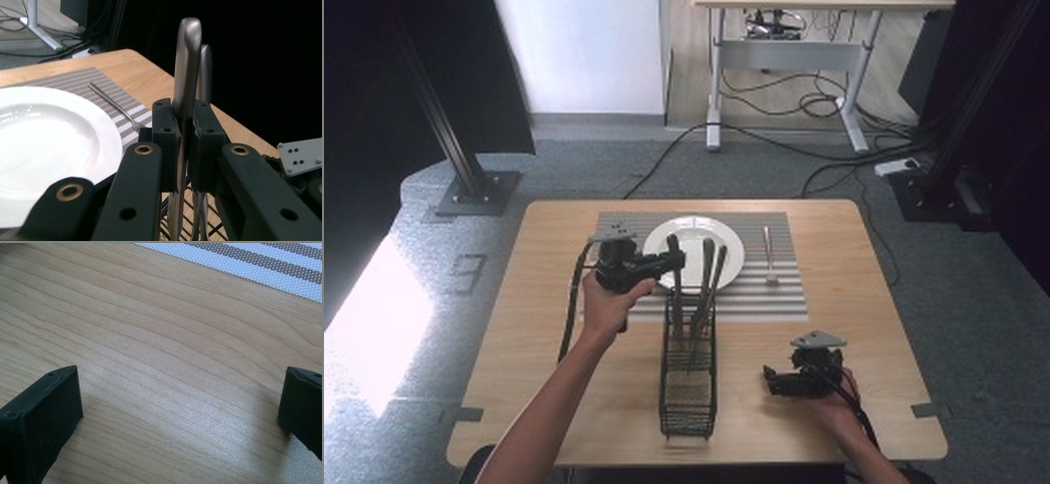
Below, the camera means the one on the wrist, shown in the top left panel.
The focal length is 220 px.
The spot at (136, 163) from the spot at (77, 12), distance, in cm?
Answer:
My estimate is 214 cm.
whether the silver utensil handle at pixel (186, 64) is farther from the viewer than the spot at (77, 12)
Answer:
no
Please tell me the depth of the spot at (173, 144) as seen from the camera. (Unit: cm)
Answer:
Roughly 8 cm from the viewpoint.
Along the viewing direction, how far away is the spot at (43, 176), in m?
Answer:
About 0.26 m.
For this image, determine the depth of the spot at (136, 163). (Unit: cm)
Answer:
I'd say 7 cm.
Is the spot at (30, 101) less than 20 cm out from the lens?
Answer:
no
